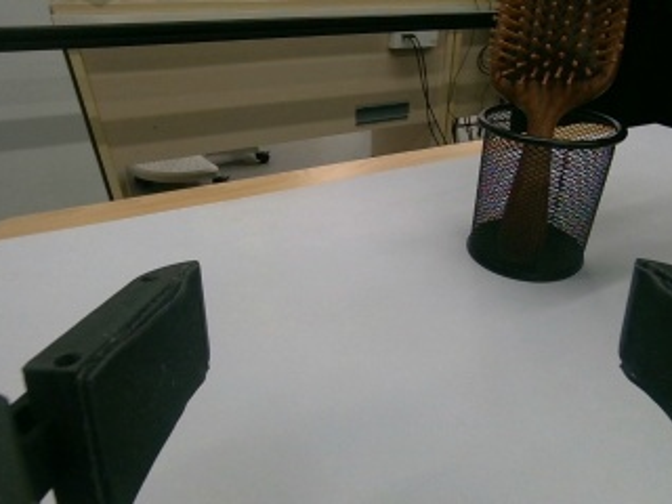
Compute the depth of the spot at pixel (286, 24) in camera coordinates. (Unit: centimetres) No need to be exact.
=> around 104 cm
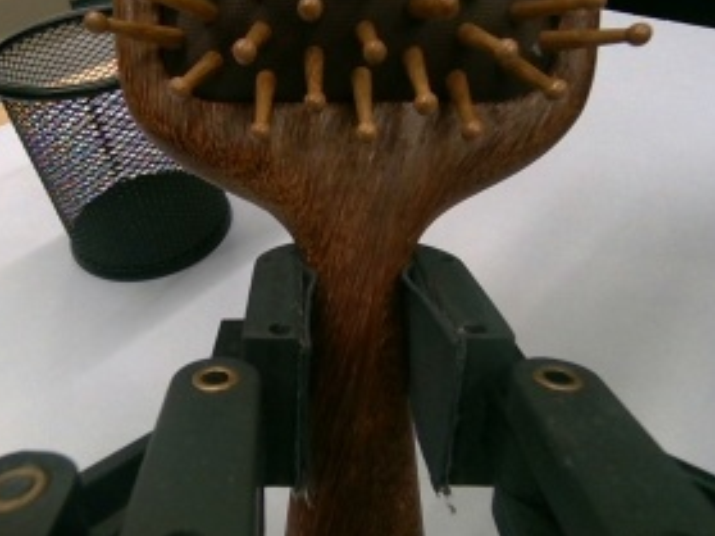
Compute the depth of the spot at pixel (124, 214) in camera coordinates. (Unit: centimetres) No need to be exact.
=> around 23 cm
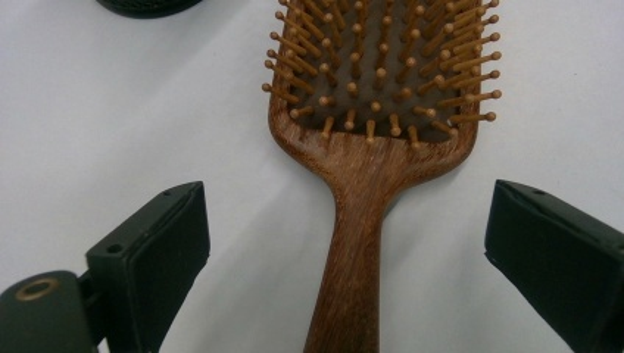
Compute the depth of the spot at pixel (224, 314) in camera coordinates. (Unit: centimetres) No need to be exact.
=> around 12 cm
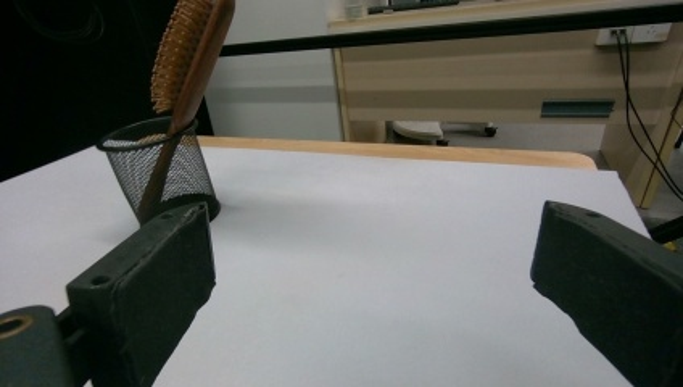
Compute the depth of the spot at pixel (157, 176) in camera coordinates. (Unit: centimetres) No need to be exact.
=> around 31 cm
